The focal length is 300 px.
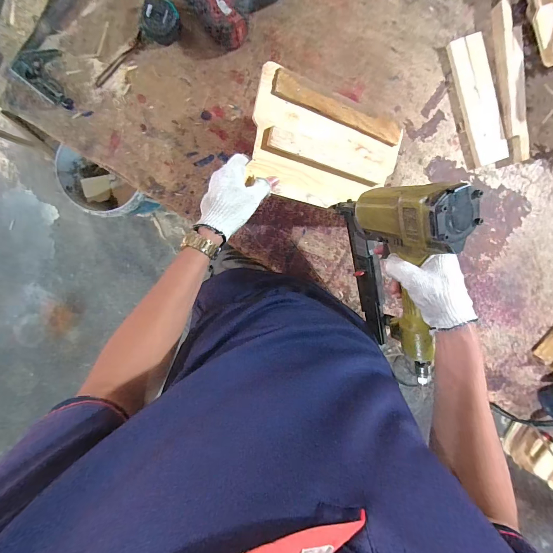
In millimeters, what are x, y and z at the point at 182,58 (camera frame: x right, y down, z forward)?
(-169, -393, 533)

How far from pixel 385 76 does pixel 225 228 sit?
43.1 centimetres

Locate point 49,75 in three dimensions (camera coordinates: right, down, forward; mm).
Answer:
(-398, -354, 521)

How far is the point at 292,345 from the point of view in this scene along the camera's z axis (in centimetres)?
34.0

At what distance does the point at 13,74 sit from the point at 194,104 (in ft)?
1.02

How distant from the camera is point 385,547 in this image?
172 mm

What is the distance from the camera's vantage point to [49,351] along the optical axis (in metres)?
1.36

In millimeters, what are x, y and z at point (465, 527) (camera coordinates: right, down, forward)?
(133, 177, 214)

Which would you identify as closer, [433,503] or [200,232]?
[433,503]

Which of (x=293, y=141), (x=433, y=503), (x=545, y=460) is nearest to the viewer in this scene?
(x=433, y=503)

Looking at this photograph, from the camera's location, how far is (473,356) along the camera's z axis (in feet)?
1.17

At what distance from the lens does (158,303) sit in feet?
1.27

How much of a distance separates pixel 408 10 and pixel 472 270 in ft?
1.63

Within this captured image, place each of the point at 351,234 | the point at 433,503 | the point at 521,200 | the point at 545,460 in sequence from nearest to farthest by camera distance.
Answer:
the point at 433,503, the point at 351,234, the point at 521,200, the point at 545,460

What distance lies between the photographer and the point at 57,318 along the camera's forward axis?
1305 millimetres

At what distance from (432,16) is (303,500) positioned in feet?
2.46

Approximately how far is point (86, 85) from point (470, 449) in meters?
0.81

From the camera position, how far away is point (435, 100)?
559 mm

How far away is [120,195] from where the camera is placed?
109.2 centimetres

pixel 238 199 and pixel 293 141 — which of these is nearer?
pixel 238 199

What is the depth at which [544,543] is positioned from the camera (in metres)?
1.50
